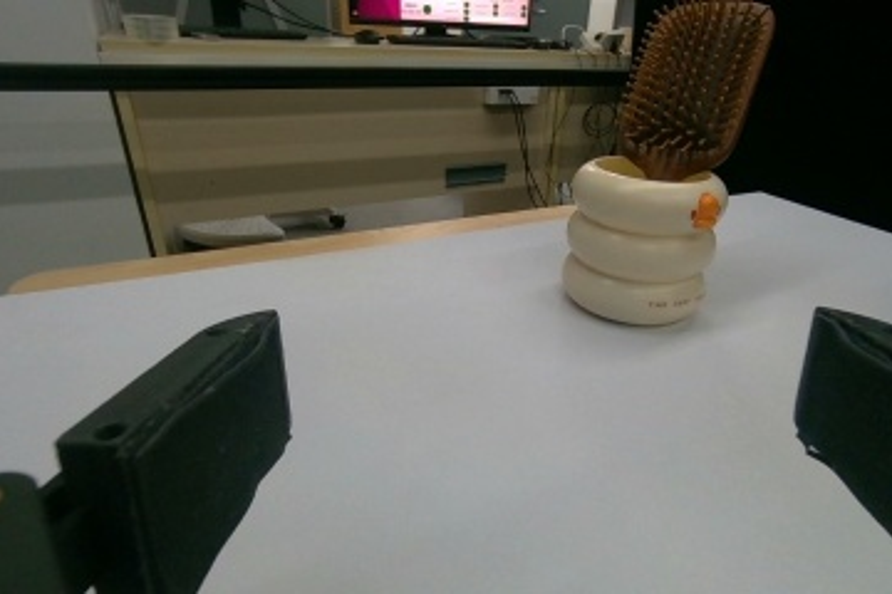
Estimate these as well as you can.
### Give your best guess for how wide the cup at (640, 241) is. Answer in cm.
It's about 10 cm across.

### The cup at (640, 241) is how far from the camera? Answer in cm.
The camera is 34 cm from the cup at (640, 241).

